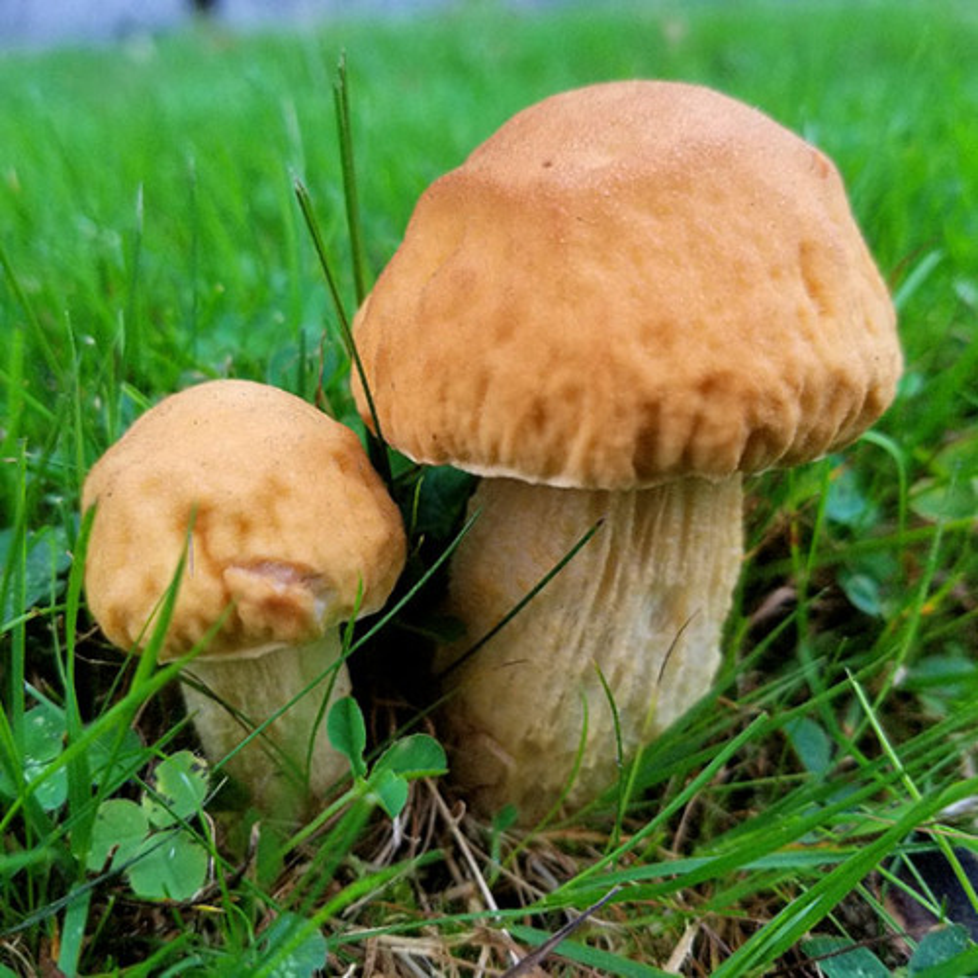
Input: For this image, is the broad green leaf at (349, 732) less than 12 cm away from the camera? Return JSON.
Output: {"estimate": false}
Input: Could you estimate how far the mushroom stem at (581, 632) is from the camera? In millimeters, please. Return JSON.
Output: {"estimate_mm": 238}
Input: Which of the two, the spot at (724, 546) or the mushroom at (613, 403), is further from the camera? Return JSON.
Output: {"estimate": "spot at (724, 546)"}
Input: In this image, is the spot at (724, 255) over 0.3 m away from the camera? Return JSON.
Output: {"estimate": false}
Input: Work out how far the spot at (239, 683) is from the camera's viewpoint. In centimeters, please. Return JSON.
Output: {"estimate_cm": 22.2}
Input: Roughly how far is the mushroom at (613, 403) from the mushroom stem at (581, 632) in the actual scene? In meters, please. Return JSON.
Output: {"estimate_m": 0.054}
